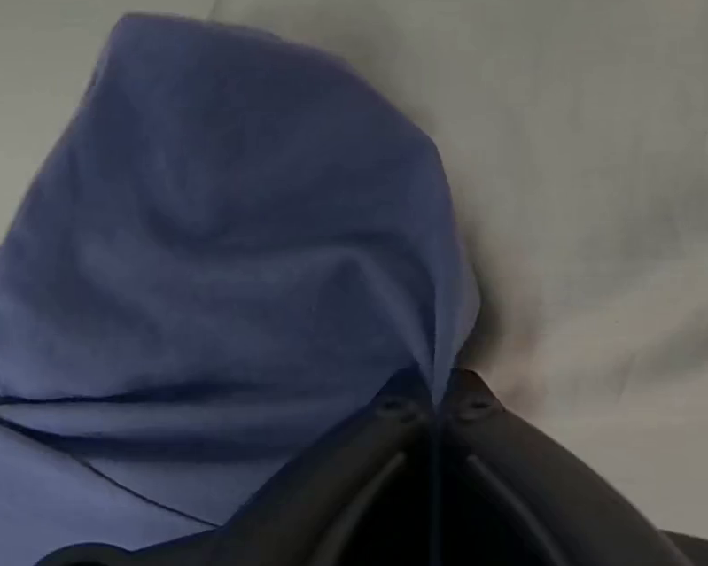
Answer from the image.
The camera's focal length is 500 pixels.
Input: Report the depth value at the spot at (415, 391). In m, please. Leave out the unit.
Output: 0.104
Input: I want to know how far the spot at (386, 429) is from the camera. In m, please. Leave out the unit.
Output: 0.091
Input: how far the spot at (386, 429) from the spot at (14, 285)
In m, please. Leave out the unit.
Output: 0.120
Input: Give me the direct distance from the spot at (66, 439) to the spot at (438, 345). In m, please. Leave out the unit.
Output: 0.116
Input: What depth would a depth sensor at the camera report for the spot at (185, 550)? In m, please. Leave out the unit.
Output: 0.067
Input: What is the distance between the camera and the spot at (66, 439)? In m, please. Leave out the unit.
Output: 0.139
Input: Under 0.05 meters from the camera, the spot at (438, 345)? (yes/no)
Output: No.
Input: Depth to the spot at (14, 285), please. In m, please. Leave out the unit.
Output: 0.136
